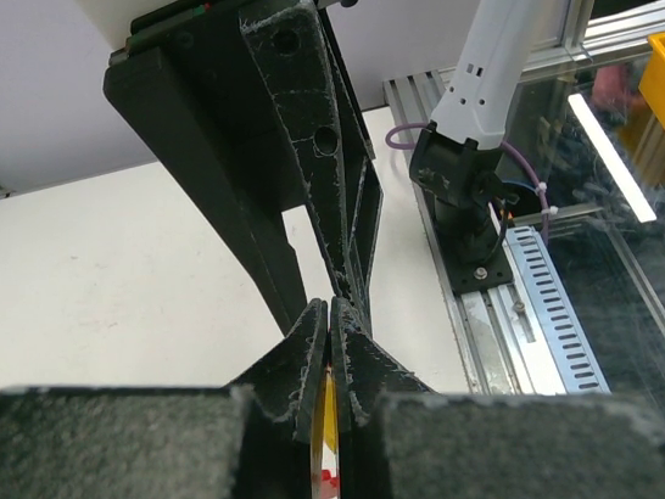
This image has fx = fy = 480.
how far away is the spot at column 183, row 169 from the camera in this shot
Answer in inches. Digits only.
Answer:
6.3
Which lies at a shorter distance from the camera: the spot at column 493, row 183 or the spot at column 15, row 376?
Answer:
spot at column 493, row 183
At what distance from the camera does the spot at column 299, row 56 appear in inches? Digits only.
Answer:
5.5
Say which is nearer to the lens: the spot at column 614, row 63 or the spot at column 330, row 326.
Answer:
spot at column 330, row 326
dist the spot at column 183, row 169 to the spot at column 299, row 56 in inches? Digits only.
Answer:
2.1
